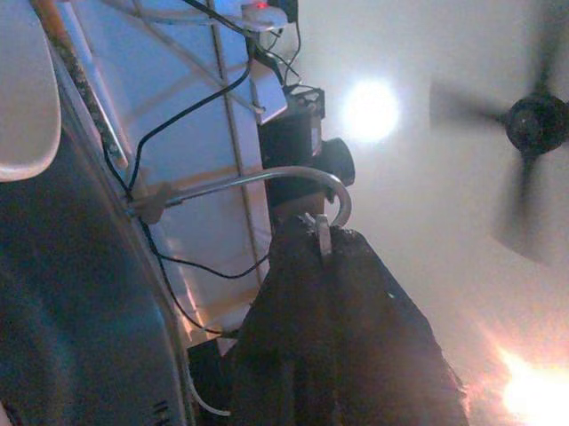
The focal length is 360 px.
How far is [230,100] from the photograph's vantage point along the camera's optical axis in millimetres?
519

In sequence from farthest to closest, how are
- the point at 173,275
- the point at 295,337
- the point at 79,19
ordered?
the point at 173,275 > the point at 79,19 > the point at 295,337

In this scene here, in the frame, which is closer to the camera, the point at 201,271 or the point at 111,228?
the point at 111,228

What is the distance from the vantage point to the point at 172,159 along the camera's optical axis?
54.9cm

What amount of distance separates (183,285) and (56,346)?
0.245 m

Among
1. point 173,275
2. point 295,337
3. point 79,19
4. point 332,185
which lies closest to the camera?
point 295,337

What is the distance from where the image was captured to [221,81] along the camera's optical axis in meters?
0.507

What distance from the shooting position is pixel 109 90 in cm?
47.0

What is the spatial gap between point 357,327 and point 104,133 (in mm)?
497

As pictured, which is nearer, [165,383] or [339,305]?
[339,305]

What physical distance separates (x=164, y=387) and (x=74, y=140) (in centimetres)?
38.6

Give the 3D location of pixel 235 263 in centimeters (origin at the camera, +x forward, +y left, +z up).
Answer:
(73.4, 10.5, -10.3)

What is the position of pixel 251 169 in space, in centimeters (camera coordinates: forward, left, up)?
(59.3, 5.8, 7.4)

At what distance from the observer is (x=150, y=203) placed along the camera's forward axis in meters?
0.510

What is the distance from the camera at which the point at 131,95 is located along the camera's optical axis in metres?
0.483

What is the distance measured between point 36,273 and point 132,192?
0.166 metres

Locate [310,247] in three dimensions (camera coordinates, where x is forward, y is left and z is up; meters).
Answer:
(0.080, -0.006, -0.008)

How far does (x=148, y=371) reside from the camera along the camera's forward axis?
1.825 ft

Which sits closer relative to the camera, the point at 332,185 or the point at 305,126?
the point at 332,185

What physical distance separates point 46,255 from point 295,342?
0.500 metres

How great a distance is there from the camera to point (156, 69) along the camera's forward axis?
475 mm

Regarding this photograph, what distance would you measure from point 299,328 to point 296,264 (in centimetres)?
1.5

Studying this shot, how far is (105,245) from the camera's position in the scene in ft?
1.599
